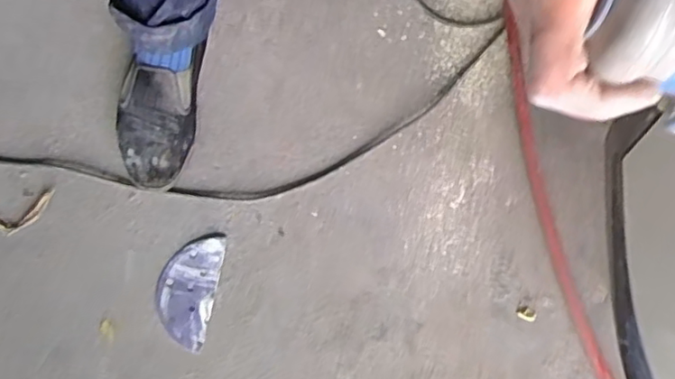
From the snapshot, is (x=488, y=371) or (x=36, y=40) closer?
(x=488, y=371)

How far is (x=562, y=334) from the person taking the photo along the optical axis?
0.789 meters

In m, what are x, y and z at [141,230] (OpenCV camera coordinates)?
(-0.257, 0.054, 0.811)

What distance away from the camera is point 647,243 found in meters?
0.422

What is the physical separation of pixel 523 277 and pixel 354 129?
0.974 feet

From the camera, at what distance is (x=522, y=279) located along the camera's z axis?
2.632 ft

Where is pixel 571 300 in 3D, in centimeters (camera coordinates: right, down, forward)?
(30.2, 14.2, 79.8)

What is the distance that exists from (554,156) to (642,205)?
40.5cm

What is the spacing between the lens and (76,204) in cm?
81.1

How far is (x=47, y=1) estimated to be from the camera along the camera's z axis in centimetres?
87.0

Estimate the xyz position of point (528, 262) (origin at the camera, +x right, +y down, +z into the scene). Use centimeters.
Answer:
(24.9, 9.5, 80.7)

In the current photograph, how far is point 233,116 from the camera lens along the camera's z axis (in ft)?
2.722

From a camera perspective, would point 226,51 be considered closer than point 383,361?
No

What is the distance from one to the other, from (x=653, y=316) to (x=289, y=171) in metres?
0.509

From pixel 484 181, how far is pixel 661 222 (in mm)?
424

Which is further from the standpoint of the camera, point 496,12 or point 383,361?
point 496,12

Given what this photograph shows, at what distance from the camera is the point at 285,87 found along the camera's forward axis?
842mm

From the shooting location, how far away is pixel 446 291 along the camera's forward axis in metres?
0.800

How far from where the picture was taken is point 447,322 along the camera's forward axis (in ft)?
2.597

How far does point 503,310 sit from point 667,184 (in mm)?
426

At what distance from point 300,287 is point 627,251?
44.3 cm
